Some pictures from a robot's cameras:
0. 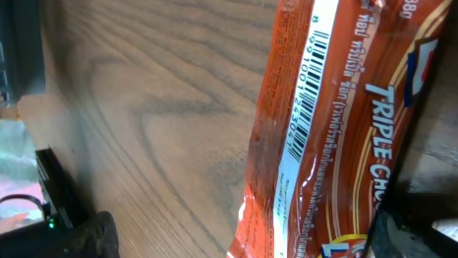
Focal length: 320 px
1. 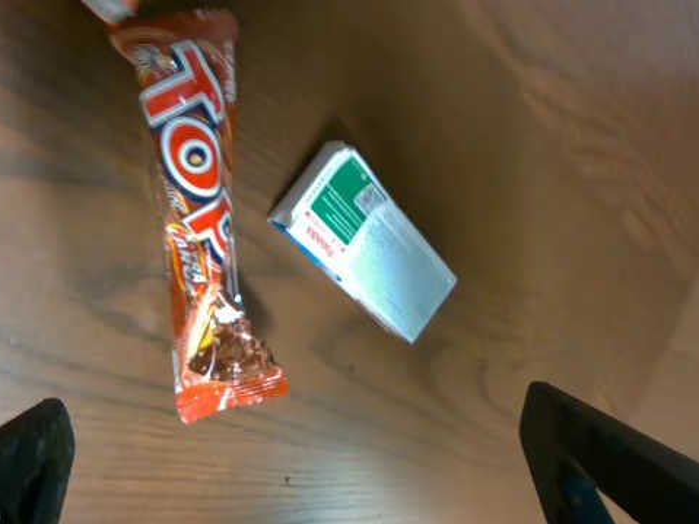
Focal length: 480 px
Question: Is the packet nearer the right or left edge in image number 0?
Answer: right

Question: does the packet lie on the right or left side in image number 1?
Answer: left

